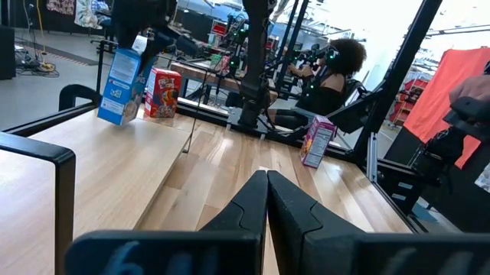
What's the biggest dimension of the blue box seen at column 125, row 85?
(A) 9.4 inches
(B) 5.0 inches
(B) 5.0 inches
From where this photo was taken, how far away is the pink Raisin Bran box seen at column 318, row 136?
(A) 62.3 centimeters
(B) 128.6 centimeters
(A) 62.3 centimeters
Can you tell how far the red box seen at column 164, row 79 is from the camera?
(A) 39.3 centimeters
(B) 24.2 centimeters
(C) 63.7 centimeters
(C) 63.7 centimeters
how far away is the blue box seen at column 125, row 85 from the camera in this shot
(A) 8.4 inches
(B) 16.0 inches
(B) 16.0 inches
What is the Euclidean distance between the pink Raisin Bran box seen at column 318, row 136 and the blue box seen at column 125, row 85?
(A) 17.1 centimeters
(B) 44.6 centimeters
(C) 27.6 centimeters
(B) 44.6 centimeters
